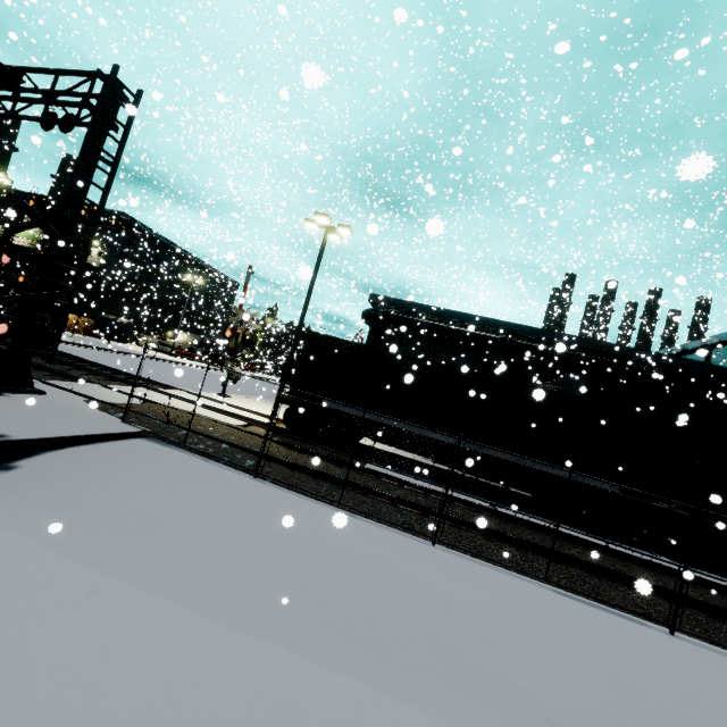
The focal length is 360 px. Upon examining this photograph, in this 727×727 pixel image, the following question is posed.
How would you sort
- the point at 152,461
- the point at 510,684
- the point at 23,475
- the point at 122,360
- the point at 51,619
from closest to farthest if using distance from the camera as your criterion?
1. the point at 51,619
2. the point at 510,684
3. the point at 23,475
4. the point at 152,461
5. the point at 122,360

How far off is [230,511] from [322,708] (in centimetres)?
402

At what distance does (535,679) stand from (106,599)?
4.81m

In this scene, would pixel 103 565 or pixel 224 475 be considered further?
pixel 224 475

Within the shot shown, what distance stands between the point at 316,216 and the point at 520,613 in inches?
645

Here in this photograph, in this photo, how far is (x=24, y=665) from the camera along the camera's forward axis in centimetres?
252

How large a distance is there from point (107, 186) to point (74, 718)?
39.5ft

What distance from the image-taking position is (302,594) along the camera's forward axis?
4879mm

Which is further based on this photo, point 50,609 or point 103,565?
point 103,565

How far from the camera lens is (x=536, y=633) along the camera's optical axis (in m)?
5.07

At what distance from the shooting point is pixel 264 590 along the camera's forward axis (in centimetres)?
480

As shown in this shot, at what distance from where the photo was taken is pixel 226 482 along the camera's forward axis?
24.8 ft

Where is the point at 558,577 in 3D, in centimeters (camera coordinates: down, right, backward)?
(418, 380, -709)

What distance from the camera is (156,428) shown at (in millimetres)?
9508

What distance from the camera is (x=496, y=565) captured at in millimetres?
7023

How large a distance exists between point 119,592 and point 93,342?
36.8 m

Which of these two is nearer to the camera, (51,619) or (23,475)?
(51,619)

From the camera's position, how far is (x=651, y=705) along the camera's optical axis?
4.31 metres

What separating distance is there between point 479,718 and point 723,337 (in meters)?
41.9

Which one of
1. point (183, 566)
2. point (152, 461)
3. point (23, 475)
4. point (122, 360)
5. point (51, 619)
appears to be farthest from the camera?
point (122, 360)

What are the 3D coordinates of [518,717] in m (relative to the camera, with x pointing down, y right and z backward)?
(3.78, 1.65, -3.88)

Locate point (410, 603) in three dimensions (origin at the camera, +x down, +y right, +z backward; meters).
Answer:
(3.33, 0.65, -5.04)

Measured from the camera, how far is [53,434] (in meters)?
7.13
